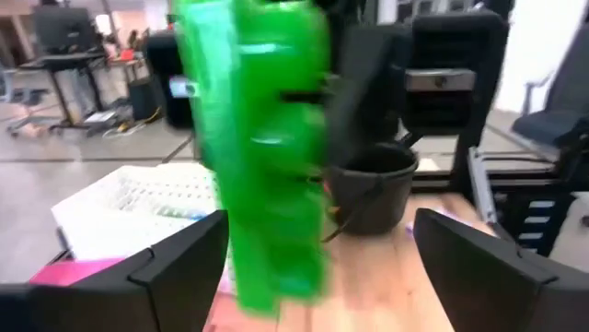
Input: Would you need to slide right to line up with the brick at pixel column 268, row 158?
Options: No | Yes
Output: No
